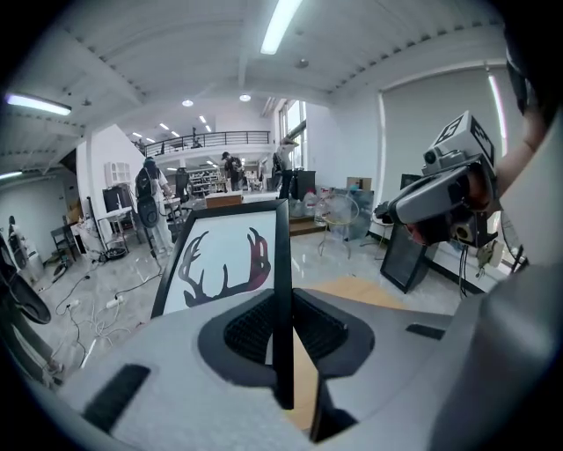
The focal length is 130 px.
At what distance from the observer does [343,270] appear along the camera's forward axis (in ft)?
4.689

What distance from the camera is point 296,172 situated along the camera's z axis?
304.3 centimetres

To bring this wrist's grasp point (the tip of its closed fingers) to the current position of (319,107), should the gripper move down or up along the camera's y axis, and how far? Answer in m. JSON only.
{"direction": "up", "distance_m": 3.148}

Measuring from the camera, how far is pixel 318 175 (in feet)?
11.680

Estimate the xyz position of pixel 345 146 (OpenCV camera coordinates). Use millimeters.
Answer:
(1342, -1612, 2393)

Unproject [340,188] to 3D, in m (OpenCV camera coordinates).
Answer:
(0.977, -0.568, 2.027)

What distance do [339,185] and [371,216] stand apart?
108.8 centimetres

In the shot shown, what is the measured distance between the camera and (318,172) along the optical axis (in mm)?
3516

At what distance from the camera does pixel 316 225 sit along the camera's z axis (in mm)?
2500

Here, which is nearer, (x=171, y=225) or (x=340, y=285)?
(x=340, y=285)

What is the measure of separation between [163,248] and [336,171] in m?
3.803

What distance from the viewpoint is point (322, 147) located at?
10.244 ft

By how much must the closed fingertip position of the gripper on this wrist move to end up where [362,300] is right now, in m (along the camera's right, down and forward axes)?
(0.372, 0.306, 0.399)

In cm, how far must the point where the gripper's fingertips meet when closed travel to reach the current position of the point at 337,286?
63.7

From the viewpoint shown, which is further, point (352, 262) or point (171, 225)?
point (171, 225)

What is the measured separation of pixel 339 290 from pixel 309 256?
116.0 centimetres

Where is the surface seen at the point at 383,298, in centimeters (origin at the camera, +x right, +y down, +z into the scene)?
(49.2, 36.1, 49.7)

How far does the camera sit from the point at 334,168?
2847 millimetres

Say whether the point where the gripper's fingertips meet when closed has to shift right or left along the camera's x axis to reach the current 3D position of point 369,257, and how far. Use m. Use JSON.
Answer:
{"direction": "right", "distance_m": 1.206}

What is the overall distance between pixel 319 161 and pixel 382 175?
185.2 centimetres

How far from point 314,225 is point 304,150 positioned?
10.735ft

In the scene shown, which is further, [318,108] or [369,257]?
[318,108]

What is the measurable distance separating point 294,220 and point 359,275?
5.236ft

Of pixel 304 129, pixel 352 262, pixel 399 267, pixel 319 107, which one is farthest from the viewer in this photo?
pixel 304 129

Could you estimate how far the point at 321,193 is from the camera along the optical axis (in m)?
2.793

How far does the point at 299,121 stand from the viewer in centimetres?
439.0

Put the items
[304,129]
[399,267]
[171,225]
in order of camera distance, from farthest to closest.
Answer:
[304,129], [171,225], [399,267]
